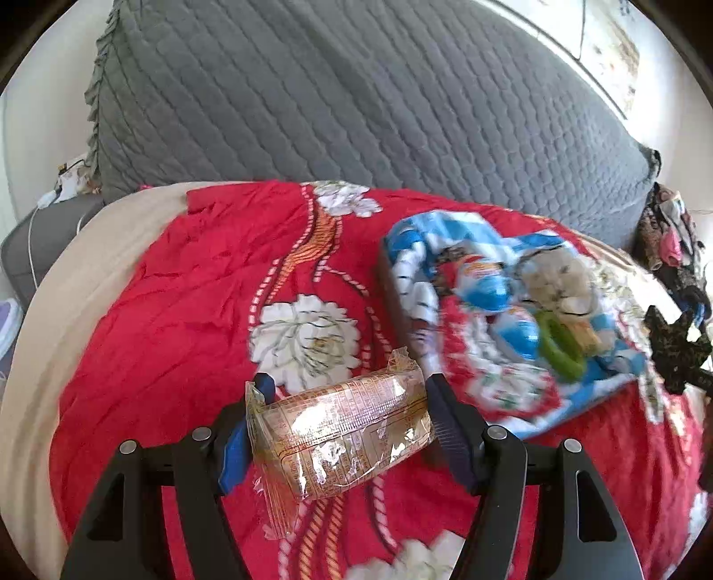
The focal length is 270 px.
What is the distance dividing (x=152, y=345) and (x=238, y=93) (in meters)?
0.449

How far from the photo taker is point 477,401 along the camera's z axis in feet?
0.460

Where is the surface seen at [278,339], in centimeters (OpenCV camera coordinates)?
(-5.4, 2.5, 19.6)

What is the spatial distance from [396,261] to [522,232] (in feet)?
1.137

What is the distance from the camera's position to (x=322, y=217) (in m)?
0.339

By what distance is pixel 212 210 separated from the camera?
0.984ft

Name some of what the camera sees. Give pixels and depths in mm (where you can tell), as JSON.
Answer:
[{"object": "green ring", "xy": [562, 353]}, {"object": "red flowered blanket", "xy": [178, 321], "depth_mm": 180}, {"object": "clear-wrapped snack packet", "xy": [343, 428]}, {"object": "beige scrunchie", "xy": [557, 277], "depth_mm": 210}, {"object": "white cable", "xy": [29, 242]}, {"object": "dark box", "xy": [392, 290], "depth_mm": 236}]

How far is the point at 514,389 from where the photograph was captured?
0.139 metres

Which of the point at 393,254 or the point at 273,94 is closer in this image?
the point at 393,254

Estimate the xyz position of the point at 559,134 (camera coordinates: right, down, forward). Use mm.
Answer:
(580, -480, 491)

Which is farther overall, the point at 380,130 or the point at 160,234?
the point at 380,130

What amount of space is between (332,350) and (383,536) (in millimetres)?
139

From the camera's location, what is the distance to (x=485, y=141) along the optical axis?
1.627 ft

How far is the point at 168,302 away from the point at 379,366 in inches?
7.00

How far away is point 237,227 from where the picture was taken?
0.927 ft

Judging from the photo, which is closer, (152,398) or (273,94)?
(152,398)

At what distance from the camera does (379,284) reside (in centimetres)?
26.7

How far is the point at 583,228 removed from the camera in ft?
2.306
